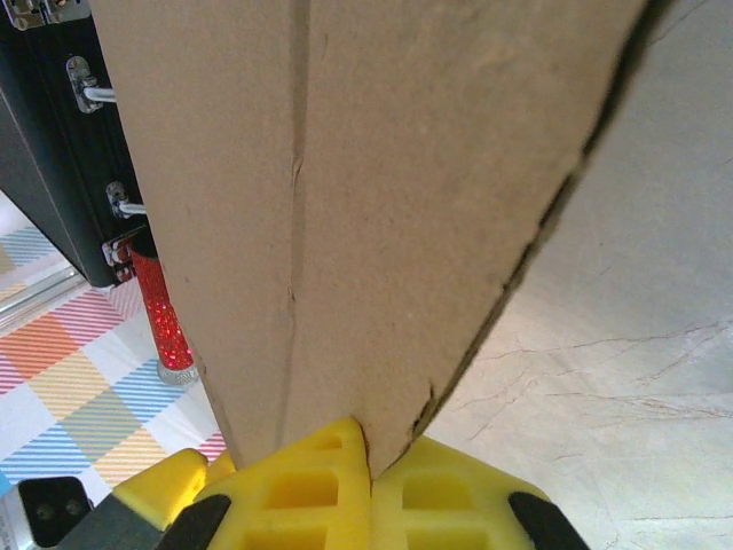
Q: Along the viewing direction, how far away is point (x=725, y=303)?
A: ~12.8 cm
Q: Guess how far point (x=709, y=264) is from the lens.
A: ~12.6 cm
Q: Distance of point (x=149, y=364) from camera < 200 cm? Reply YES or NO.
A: YES
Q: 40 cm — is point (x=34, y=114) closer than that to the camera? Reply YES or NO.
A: YES
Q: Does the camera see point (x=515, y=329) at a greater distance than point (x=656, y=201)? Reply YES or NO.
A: YES
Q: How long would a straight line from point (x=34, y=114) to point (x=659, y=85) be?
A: ~31.5 cm
